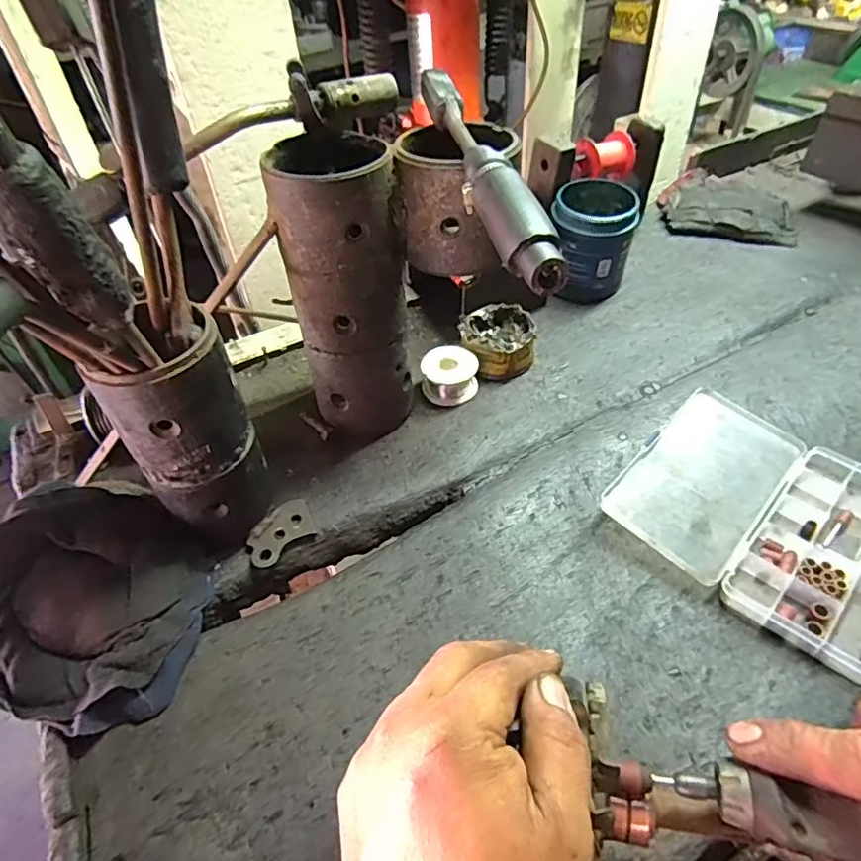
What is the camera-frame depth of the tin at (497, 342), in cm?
57.0
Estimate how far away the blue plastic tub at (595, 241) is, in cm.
64.1
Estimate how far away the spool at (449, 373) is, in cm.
54.0
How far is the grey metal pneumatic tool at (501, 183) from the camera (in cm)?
34.4
